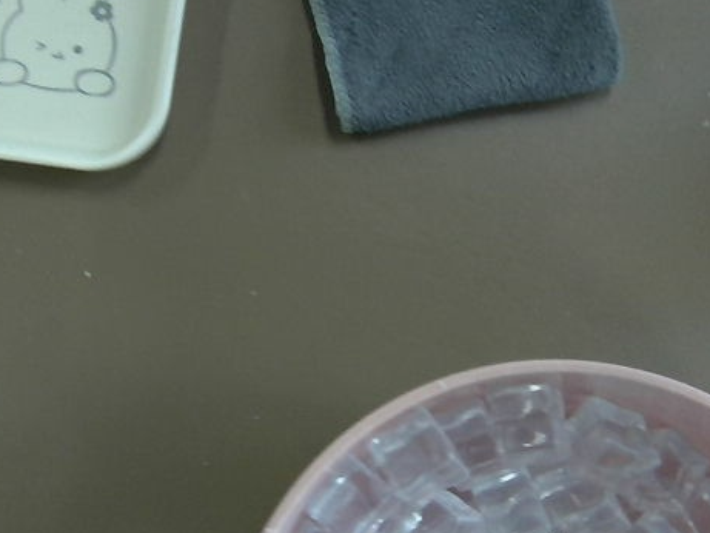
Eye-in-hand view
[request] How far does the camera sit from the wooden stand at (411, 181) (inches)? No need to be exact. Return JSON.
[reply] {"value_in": null}
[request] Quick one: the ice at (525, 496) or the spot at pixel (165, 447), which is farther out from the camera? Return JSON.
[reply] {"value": "spot at pixel (165, 447)"}
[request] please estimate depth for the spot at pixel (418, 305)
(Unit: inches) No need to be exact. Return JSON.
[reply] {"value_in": 12}
